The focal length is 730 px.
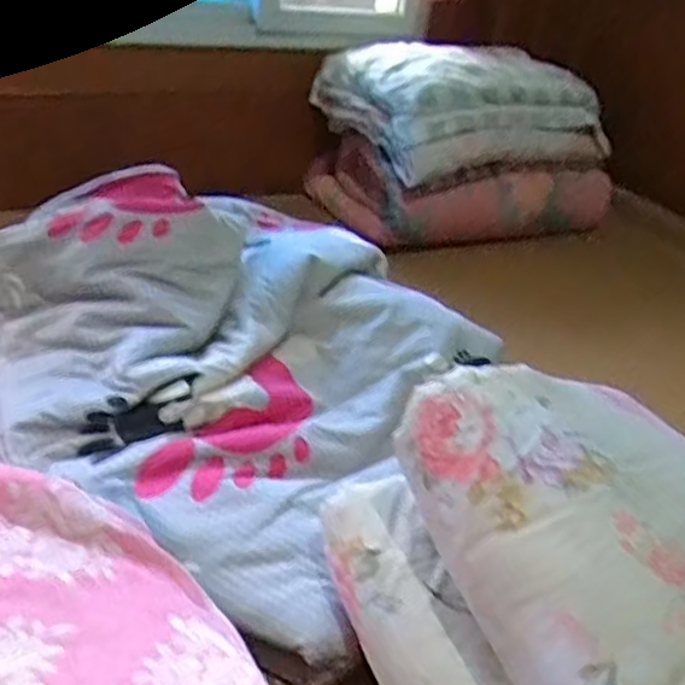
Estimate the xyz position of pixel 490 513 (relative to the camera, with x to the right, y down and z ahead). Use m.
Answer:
(0.120, 0.138, 0.589)

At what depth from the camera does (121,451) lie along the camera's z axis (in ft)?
2.855

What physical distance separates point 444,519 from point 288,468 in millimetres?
318

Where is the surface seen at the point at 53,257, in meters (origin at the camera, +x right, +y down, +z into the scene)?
(-0.396, -0.117, 0.997)

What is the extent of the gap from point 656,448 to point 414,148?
923 mm

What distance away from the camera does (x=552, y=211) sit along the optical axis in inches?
69.28

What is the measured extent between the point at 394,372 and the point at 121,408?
1.291 ft

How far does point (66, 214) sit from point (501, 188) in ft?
3.237

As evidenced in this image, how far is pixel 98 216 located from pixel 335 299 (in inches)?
14.61

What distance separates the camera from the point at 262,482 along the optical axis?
0.852 metres

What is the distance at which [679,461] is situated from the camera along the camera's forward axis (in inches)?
27.52

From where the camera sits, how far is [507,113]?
152.9cm

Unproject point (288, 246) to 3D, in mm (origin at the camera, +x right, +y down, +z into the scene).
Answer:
(-87, -155, 1179)

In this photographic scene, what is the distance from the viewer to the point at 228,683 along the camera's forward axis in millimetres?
557

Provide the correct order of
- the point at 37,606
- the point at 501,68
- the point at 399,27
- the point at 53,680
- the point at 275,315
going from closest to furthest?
the point at 53,680, the point at 37,606, the point at 275,315, the point at 501,68, the point at 399,27

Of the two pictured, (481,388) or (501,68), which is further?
(501,68)

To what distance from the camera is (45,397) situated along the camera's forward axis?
3.000ft

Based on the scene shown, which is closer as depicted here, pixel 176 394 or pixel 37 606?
pixel 37 606

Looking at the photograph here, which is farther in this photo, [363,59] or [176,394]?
[363,59]

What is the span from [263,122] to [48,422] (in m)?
1.118

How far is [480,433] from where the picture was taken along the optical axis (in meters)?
0.622

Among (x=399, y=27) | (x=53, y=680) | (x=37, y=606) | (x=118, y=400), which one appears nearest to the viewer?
(x=53, y=680)

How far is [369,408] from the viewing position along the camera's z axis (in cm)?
101.3
